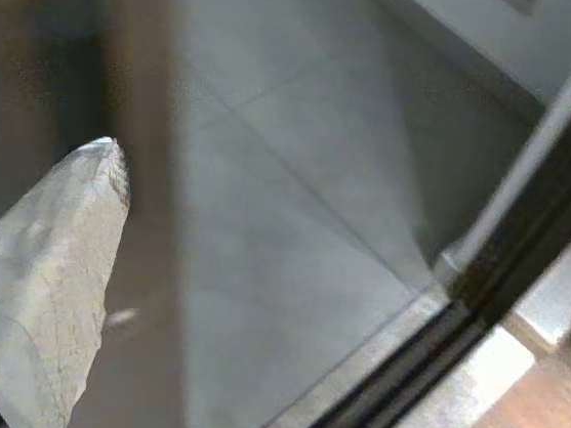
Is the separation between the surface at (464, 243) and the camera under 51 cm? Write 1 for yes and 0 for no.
0
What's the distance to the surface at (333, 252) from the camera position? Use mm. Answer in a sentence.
The z-distance from the camera to the surface at (333, 252) is 1356 mm.
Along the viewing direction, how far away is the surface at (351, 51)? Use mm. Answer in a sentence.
Along the camera's viewing axis, the surface at (351, 51) is 1662 mm out.
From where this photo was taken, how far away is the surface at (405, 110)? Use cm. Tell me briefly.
The surface at (405, 110) is at a depth of 158.6 cm.
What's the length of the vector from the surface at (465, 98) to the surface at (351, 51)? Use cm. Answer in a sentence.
The distance separating the surface at (465, 98) and the surface at (351, 51) is roughly 31.2 cm.
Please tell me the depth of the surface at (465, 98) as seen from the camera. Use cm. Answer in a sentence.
The surface at (465, 98) appears at a camera distance of 162.7 cm.
